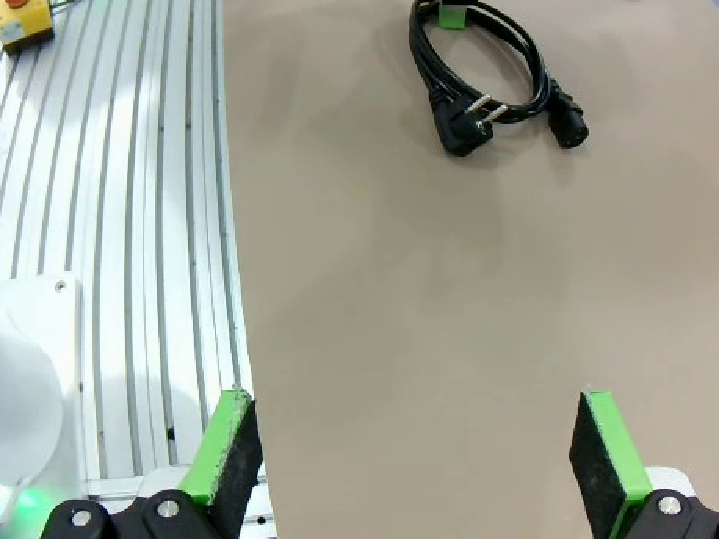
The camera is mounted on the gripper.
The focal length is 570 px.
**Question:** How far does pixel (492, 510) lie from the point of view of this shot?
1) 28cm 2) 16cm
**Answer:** 1) 28cm

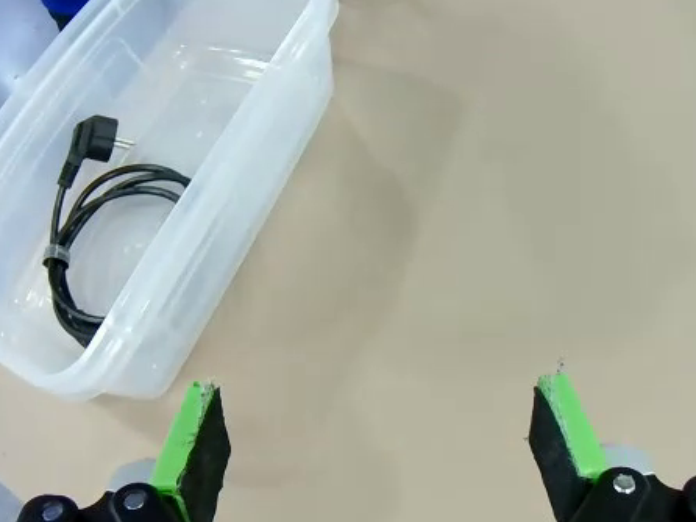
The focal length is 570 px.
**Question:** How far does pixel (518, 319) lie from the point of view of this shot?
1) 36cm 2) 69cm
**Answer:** 1) 36cm

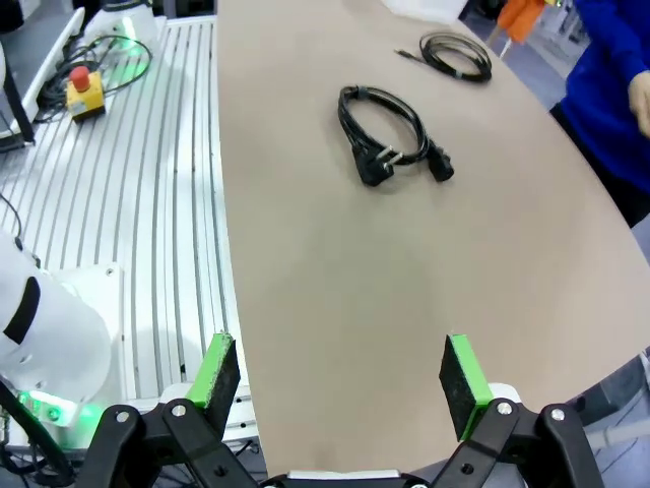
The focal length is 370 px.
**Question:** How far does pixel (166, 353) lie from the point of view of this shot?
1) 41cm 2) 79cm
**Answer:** 1) 41cm

